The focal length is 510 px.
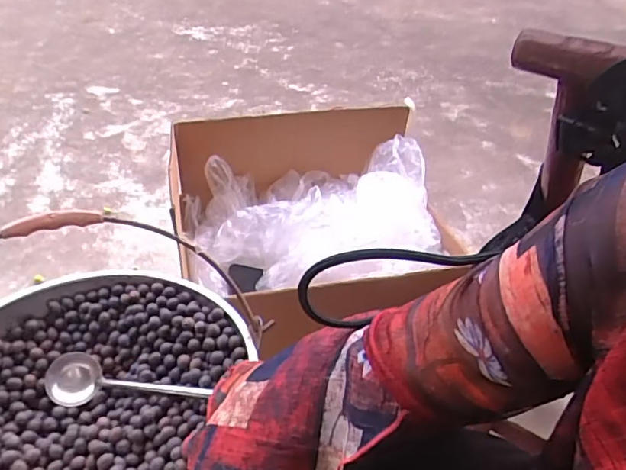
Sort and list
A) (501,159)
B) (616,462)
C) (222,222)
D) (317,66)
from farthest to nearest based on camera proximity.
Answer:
1. (317,66)
2. (501,159)
3. (222,222)
4. (616,462)

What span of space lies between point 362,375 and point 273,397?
2.46 inches

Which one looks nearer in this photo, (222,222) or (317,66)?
(222,222)

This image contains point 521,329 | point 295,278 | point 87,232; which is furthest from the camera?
point 87,232

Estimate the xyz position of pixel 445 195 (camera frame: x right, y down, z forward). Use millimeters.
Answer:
(365, -108, 1419)

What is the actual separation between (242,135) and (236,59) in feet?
5.155

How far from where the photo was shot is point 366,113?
38.51 inches

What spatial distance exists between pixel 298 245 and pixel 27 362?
43.6 centimetres

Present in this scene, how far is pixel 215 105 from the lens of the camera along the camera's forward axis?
190.8 cm

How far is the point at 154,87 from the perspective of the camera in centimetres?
202.8

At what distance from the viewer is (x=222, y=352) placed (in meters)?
0.551

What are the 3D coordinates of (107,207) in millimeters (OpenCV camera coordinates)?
(-509, -69, 1273)

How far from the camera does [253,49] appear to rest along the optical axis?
2.526 m

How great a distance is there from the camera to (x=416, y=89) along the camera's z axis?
2.129m

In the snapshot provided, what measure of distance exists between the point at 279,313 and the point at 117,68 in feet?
5.935

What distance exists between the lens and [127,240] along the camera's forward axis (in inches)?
46.11

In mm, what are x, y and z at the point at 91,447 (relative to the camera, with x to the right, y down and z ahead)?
(-217, 208, 504)

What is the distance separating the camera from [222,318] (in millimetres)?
581

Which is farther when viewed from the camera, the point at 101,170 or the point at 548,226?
the point at 101,170

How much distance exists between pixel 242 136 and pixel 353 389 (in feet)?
2.356

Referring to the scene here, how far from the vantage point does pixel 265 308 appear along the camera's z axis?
0.773 metres

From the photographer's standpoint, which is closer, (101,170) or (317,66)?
(101,170)

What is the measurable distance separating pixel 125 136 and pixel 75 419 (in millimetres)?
1282
